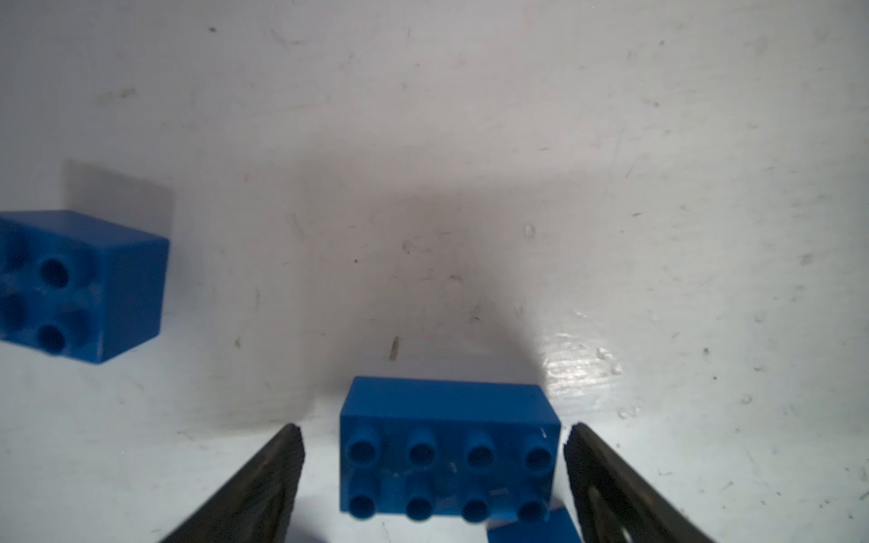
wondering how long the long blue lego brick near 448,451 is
60 mm
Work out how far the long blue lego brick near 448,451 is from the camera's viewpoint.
87 mm
